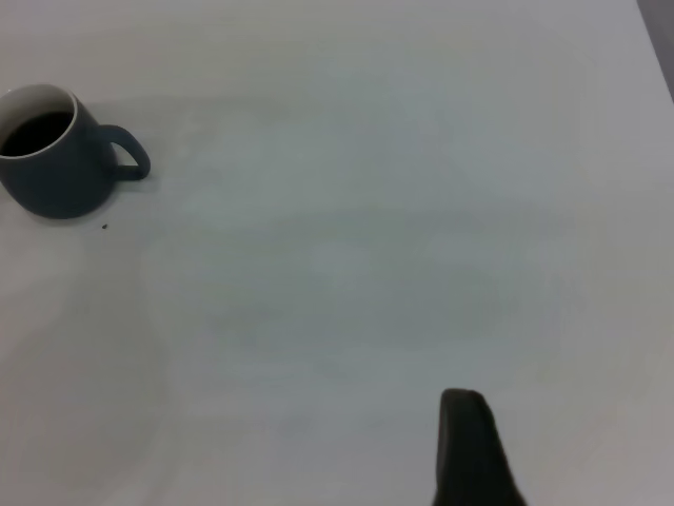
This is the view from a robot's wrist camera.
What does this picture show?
It shows a dark mug of dark liquid on a pale, mostly empty tabletop, with a black gripper part at the bottom edge.

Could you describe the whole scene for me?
A dark blue-grey mug with a pale inside and dark liquid in it sits near the left edge of a mostly bare, pale surface. A small dark speck lies just below the mug. At the bottom, a black finger-like part, probably the gripper's, pokes into view.

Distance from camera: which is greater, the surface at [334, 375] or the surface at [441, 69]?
It would be the surface at [441, 69].

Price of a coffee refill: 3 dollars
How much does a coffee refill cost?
3 dollars

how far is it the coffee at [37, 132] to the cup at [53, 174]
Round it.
7 cm or so.

